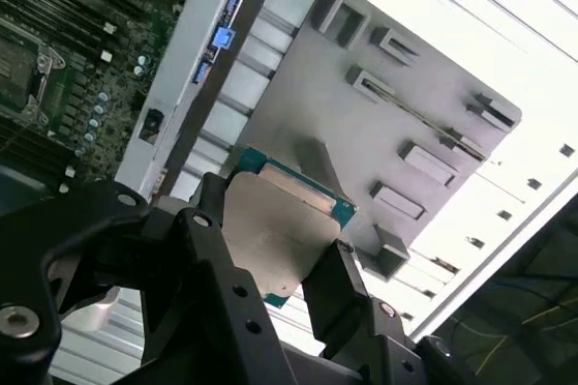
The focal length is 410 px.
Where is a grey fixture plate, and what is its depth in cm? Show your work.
Location: (310, 100)
Endpoints: (277, 70), (458, 188)
Size in pixels = √((458 − 277)² + (188 − 70)²) = 216 px
True size ≈ 21.5 cm
Depth = focal length × true size / size in pixels = 410 × 21.5 / 216 = 40.8 cm
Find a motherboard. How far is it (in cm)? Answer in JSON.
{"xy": [34, 85], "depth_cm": 36.4}
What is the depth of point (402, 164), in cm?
40.1
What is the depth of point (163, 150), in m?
0.282
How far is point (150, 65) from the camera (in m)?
0.354
